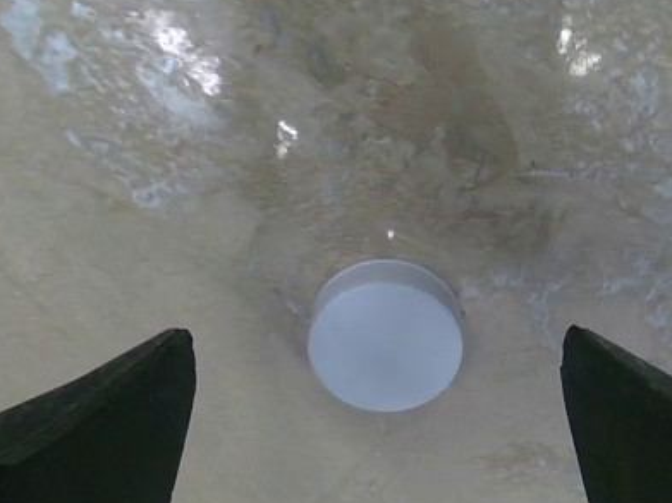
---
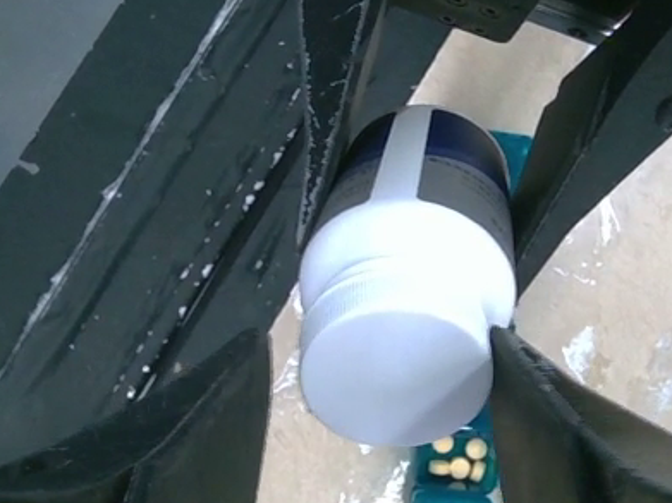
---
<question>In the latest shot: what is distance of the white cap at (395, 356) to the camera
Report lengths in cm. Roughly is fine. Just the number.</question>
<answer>13</answer>
